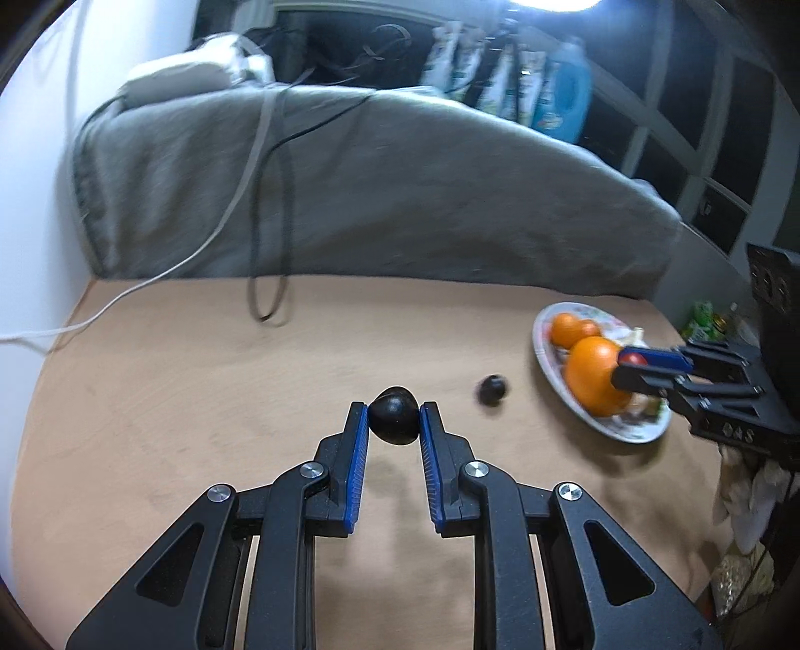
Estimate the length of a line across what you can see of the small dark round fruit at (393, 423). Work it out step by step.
Physical size ≈ 2.3 cm
Edges: (393, 387), (393, 444)
Apparent size = 444 - 387 = 57 px
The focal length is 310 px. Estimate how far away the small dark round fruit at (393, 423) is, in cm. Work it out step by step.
Distance = focal length × physical size / apparent size = 310 × 2.3 / 57 = 12.5 cm
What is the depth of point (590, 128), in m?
0.881
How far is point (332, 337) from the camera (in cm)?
25.1
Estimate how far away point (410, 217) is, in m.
0.282
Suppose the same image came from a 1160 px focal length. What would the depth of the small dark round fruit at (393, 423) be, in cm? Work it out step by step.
Distance = focal length × physical size / apparent size = 1160 × 2.3 / 57 = 46.8 cm
